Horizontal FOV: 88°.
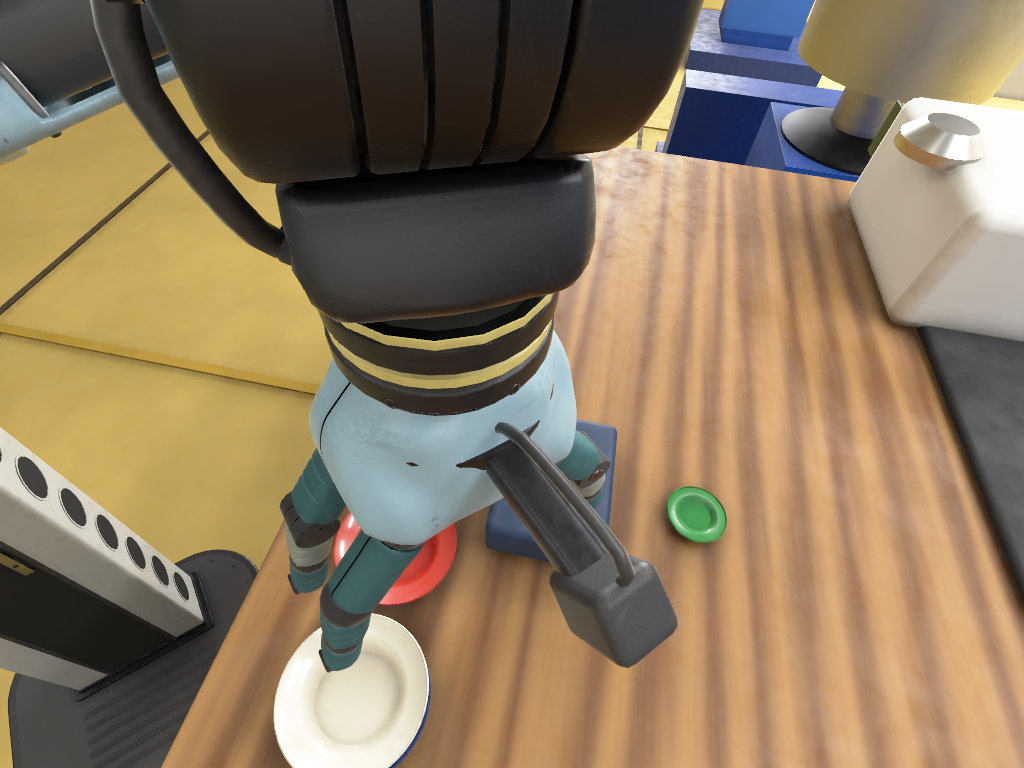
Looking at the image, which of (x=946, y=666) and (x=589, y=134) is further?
(x=946, y=666)

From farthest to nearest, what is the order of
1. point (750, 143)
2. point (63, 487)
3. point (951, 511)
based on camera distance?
point (750, 143)
point (63, 487)
point (951, 511)

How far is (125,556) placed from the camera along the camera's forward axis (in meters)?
0.802

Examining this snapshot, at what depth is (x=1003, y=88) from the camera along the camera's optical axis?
3350mm

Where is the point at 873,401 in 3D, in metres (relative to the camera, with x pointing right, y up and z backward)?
(0.439, -0.021, -0.643)

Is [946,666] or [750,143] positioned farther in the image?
[750,143]

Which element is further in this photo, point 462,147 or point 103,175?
point 103,175

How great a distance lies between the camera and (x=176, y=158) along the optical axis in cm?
8.7

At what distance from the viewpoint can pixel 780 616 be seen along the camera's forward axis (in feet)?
1.578

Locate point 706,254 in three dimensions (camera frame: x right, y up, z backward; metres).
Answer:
(0.296, 0.197, -0.805)

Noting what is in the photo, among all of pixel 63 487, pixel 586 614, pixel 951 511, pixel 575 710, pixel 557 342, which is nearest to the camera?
pixel 586 614

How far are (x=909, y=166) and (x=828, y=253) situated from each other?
14.5 centimetres

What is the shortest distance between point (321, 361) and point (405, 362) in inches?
69.04

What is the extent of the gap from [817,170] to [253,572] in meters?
1.866

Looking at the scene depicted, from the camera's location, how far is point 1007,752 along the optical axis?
425mm

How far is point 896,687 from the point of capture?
0.450 metres

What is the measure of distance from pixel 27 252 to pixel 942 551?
278.4 cm

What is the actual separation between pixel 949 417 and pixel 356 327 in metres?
0.766

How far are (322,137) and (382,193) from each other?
2.1cm

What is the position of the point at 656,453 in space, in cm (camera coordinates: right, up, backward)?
(15.8, -7.6, -58.1)

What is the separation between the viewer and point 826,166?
162.8 cm

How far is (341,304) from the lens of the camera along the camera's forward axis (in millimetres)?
96

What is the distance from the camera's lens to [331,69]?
6.1 centimetres
